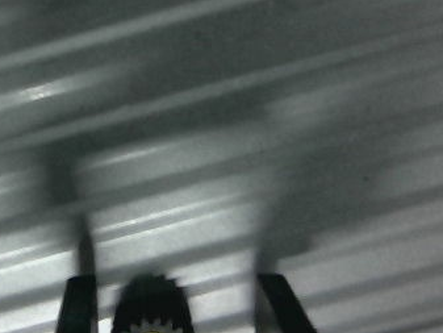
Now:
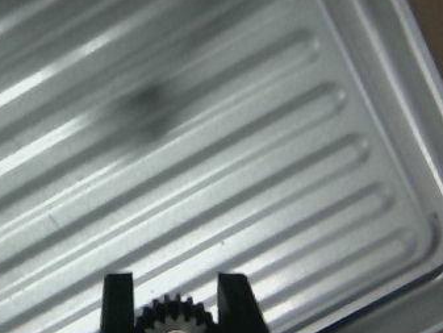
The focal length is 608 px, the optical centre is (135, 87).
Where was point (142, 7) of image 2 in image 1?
out of view
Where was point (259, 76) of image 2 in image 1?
out of view
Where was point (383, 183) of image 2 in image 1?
out of view
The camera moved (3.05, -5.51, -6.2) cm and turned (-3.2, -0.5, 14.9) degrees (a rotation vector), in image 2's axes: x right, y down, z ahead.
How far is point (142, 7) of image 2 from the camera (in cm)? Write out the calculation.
Same point in image 1: out of view, so can't triangulate
Depth ≈ 19.6 cm
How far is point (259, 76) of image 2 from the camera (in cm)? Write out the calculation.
Same point in image 1: out of view, so can't triangulate
Depth ≈ 20.2 cm
